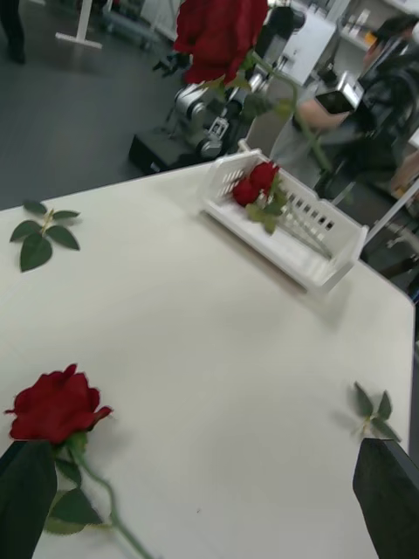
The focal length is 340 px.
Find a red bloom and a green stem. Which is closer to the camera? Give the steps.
Red bloom: at (264, 175), depth ≈ 86.6 cm
Green stem: at (323, 162), depth ≈ 43.6 cm
Compare the depths: 43.6 < 86.6
Answer: green stem
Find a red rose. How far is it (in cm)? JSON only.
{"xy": [57, 406], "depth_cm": 30.2}
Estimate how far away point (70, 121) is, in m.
2.486
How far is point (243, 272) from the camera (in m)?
0.701
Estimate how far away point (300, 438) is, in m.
0.473
